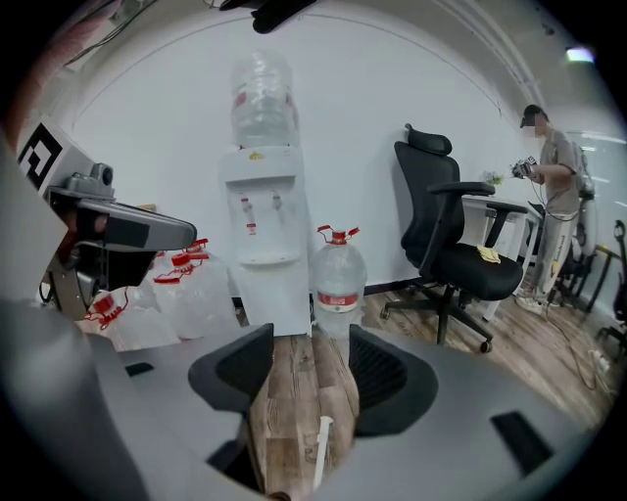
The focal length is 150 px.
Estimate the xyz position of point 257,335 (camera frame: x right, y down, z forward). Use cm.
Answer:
(-3.3, 4.9, 7.9)

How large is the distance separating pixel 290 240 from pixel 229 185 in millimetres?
284

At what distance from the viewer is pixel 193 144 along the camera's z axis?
539 millimetres

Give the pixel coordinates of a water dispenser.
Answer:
(263, 235)

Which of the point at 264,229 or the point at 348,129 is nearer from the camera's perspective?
the point at 264,229

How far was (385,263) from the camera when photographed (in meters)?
0.93

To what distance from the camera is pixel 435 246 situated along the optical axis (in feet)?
1.48

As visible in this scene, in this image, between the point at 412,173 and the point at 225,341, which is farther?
the point at 412,173

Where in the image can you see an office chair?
(451, 245)

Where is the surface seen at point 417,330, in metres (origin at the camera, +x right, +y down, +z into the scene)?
(0.569, 0.413, 0.649)

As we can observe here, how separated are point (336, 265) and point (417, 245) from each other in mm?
414

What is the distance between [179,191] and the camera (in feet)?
2.00

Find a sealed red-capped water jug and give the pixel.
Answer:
[338, 279]

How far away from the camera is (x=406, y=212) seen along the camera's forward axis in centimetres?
82.5

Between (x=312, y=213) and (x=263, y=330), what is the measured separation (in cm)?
72.6

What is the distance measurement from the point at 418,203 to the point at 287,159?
63.6 cm

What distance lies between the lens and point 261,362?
0.254 ft

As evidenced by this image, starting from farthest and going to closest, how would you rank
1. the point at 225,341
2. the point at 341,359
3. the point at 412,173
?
1. the point at 412,173
2. the point at 341,359
3. the point at 225,341

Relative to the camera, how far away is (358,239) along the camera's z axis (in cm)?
84.6

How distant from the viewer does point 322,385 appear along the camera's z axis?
457mm
